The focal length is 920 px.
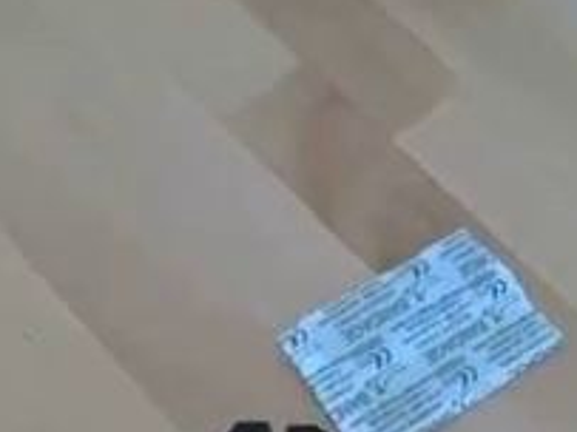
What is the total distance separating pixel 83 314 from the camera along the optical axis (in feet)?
1.02

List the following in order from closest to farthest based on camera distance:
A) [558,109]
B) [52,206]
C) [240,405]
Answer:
[240,405] < [52,206] < [558,109]

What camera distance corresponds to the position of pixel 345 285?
1.094 ft

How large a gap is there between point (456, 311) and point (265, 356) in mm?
72

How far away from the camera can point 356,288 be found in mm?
334

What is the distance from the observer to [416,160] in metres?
0.37

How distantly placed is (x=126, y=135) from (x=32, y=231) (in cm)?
5.4

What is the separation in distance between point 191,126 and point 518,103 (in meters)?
0.14

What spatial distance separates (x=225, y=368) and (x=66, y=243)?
0.238ft

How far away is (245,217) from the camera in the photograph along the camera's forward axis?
0.34 meters

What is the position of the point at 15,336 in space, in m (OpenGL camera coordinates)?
(-0.092, -0.040, -0.301)

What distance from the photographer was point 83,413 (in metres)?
0.29

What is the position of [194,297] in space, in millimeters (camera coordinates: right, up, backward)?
(-33, -28, -321)

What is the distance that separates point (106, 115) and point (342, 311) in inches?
4.63

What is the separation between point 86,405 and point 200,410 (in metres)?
0.04

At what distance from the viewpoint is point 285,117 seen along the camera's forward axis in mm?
368

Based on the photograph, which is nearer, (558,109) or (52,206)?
(52,206)

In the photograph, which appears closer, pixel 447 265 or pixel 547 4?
pixel 447 265

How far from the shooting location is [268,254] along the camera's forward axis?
33.5cm

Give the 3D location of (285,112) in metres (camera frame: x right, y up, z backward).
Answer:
(-0.002, 0.040, -0.370)

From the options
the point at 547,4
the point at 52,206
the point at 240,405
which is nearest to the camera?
the point at 240,405

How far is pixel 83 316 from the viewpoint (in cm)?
30.9
